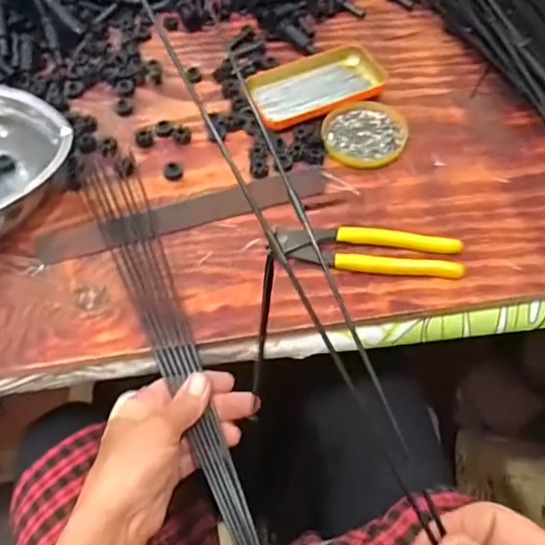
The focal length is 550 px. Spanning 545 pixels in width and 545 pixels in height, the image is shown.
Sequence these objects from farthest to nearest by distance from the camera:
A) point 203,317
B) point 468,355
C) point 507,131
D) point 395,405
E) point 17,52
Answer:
point 468,355 → point 17,52 → point 507,131 → point 395,405 → point 203,317

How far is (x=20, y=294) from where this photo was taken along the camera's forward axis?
47.8 cm

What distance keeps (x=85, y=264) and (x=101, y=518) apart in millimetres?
228

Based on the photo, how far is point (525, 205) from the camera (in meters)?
0.514

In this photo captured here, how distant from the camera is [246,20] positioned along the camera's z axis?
683 millimetres

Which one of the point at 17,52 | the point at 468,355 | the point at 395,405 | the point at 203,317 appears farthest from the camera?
the point at 468,355

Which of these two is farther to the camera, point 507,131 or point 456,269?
point 507,131

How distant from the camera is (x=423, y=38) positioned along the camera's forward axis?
66.2 cm

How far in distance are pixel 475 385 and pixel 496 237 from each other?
725 mm

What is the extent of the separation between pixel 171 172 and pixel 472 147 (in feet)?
0.994

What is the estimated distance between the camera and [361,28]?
678 millimetres

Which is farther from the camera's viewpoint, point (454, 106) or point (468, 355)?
point (468, 355)

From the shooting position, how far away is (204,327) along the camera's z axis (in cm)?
45.4

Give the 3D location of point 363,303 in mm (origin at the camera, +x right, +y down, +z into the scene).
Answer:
(76, 26, 462)

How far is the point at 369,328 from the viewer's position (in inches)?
18.64

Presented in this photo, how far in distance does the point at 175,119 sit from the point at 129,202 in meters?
0.130

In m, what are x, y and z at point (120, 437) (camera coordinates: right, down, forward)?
(-0.101, 0.110, 0.368)

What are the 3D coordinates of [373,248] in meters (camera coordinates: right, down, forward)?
(0.090, -0.021, 0.489)

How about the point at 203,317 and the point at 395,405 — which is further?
the point at 395,405

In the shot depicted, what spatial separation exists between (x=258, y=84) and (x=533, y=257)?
13.08 inches

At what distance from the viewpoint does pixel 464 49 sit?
2.122ft

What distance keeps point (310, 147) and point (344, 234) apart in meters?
0.113

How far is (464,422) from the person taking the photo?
44.73 inches
